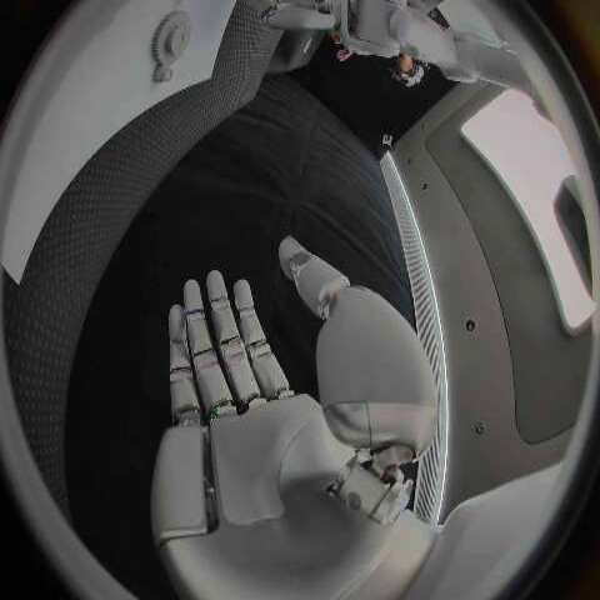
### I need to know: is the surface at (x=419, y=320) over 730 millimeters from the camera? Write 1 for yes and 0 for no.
1

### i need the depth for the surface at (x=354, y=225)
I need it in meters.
roughly 1.208 meters

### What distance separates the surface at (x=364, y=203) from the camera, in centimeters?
roughly 144.4 centimeters

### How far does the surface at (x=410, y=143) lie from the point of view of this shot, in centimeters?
roughly 178.7 centimeters

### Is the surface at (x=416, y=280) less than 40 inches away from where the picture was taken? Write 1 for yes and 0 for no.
0

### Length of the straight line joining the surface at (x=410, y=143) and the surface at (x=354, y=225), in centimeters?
roughly 204.4 centimeters

